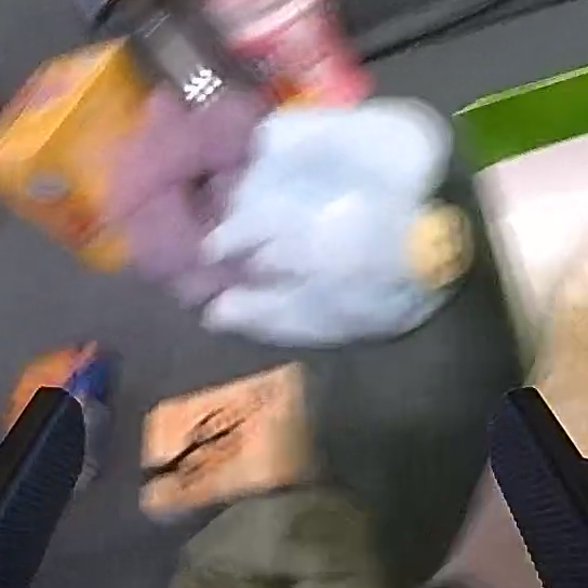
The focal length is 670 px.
Reading the image from its top edge downward, does the pink-lidded jar come before the light blue soft toy?
1: no
2: yes
Answer:
2
After mirroring the image top-to-bottom, which would appear higher, the light blue soft toy or the pink-lidded jar?
1: the pink-lidded jar
2: the light blue soft toy
Answer:
2
